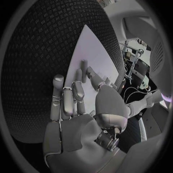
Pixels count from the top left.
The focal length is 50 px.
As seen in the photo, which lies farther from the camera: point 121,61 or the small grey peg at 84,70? point 121,61
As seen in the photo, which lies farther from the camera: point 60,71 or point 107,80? point 107,80
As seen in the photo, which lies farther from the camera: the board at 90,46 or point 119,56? point 119,56
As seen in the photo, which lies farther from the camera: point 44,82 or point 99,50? point 99,50
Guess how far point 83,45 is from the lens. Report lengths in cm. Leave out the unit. 9.6
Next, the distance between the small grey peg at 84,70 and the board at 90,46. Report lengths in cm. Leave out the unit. 5.3
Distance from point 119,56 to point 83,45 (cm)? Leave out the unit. 25.5
